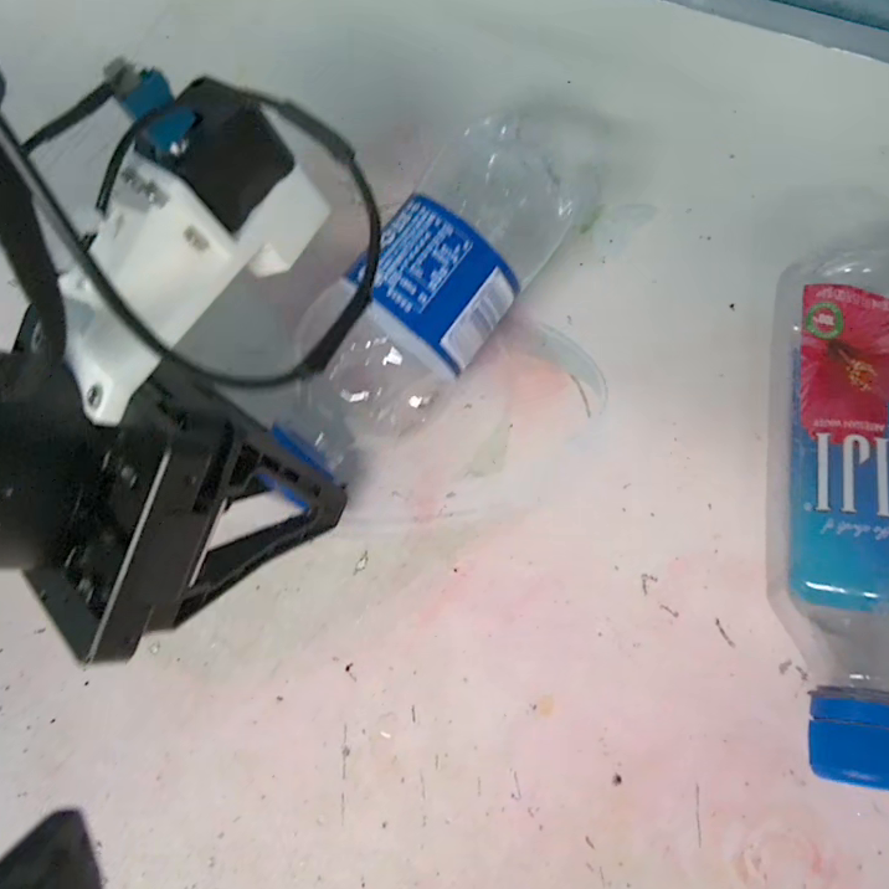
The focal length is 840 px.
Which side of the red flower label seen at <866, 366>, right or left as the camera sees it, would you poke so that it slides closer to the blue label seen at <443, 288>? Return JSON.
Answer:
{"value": "right"}
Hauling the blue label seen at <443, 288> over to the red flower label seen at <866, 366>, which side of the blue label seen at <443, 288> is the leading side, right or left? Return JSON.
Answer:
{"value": "right"}
